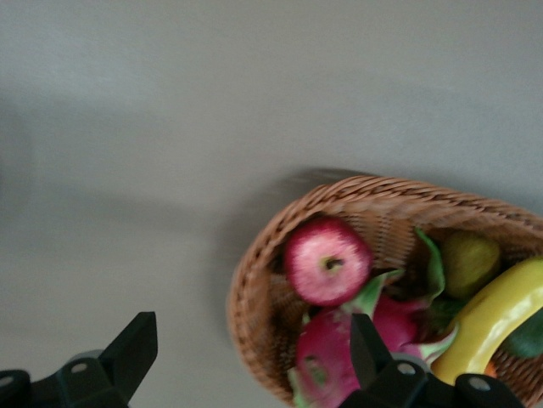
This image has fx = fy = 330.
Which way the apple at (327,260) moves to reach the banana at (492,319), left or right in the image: right.
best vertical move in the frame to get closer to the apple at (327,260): up
